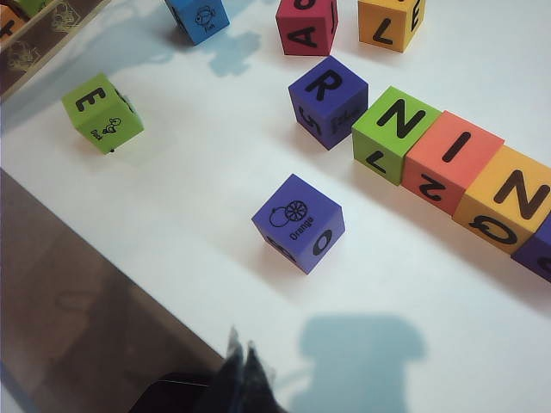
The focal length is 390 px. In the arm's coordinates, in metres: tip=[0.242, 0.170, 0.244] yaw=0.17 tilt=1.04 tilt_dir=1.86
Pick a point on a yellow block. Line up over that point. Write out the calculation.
Yellow block: pixel (392, 21)
Spot straight below the gripper: (329, 395)
Gap right in the picture ≈ 0.077 m
Gap up in the picture ≈ 0.330 m
Picture right, in the arm's axes = (cos(yaw), sin(yaw)) = (cos(0.17), sin(0.17)) = (0.986, 0.169)
Picture up, in the arm's axes = (-sin(yaw), cos(yaw)) = (-0.169, 0.986)
Move = gap right × picture right + gap up × picture up = 0.077 × (0.986, 0.169) + 0.330 × (-0.169, 0.986) = (0.020, 0.338) m
Target = tip + move = (0.242, 0.170) + (0.020, 0.338) = (0.262, 0.508) m
Length of the move = √(0.020² + 0.338²) = 0.339 m
Already lined up (within 0.02 m)? 0.339 ≥ 0.02, so no
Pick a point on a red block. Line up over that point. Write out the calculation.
Red block: pixel (306, 26)
Spot straight below the gripper: (329, 395)
Gap right in the picture ≈ -0.007 m
Gap up in the picture ≈ 0.337 m
Picture right, in the arm's axes = (cos(yaw), sin(yaw)) = (cos(0.17), sin(0.17)) = (0.986, 0.169)
Picture up, in the arm's axes = (-sin(yaw), cos(yaw)) = (-0.169, 0.986)
Move = gap right × picture right + gap up × picture up = -0.007 × (0.986, 0.169) + 0.337 × (-0.169, 0.986) = (-0.064, 0.331) m
Target = tip + move = (0.242, 0.170) + (-0.064, 0.331) = (0.178, 0.501) m
Length of the move = √((-0.064)² + 0.331²) = 0.337 m
Already lined up (within 0.02 m)? 0.337 ≥ 0.02, so no
